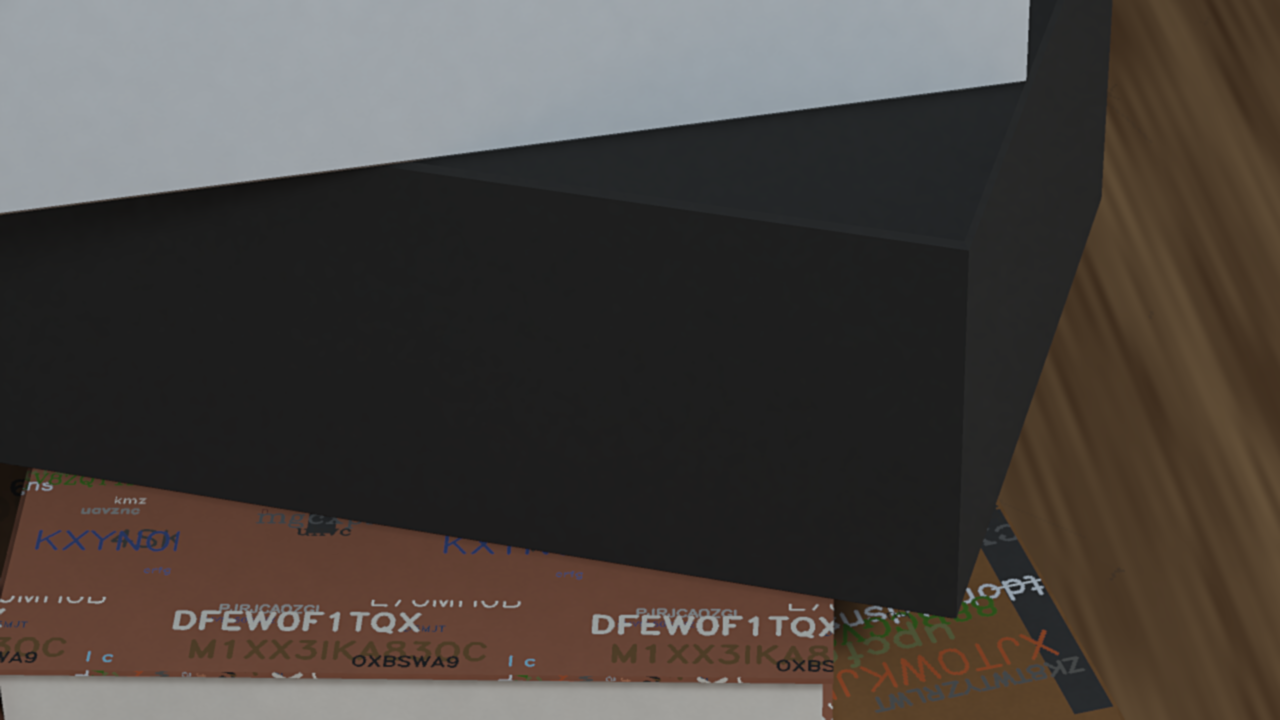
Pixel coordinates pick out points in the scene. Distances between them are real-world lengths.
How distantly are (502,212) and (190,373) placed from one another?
5.9 centimetres

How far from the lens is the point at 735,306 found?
1.905 ft

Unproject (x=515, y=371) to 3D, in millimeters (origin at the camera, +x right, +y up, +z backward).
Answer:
(-17, -2, -597)

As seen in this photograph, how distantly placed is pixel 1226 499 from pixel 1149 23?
0.140 m

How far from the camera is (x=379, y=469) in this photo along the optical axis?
61.5cm

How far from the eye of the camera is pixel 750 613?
1.983 ft

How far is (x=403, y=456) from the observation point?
61.2 centimetres

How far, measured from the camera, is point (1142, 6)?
0.789 m

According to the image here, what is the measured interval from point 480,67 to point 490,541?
0.252 ft

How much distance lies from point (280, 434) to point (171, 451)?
0.018 m

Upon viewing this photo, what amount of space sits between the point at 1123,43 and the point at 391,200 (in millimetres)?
230

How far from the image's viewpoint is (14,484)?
2.173ft

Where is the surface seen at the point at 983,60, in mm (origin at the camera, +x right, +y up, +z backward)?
(47, 41, -591)

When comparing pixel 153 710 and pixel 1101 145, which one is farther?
pixel 1101 145

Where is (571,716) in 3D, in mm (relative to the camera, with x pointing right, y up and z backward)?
(-9, -49, -601)

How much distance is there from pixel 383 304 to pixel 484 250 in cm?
1.9

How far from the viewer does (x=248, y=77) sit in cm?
56.9

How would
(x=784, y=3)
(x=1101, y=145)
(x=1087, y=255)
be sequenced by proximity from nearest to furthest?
(x=784, y=3) → (x=1101, y=145) → (x=1087, y=255)

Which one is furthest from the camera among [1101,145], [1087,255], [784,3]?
[1087,255]

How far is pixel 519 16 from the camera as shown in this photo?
572 millimetres

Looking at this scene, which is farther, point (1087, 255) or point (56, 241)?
point (1087, 255)

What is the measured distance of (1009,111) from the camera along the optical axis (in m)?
0.590
